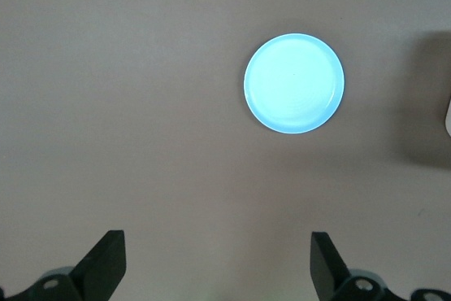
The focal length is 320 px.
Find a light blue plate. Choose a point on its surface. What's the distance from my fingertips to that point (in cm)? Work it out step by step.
Where the fingertips would meet: pixel (217, 249), depth ~ 16.4 cm
Light blue plate: pixel (293, 80), depth ~ 59.4 cm
Forward = object depth - fingertip depth = 59.4 - 16.4 = 43.0 cm
Right of the fingertips ~ 11.7 cm
Down from the fingertips ~ -15.7 cm
Distance = sqrt(forward**2 + right**2 + down**2) = sqrt(43.0**2 + 11.7**2 + (-15.7)**2) = 47.2 cm
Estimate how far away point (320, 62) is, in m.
0.58
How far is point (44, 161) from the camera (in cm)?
66.3
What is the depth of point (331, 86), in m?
0.59
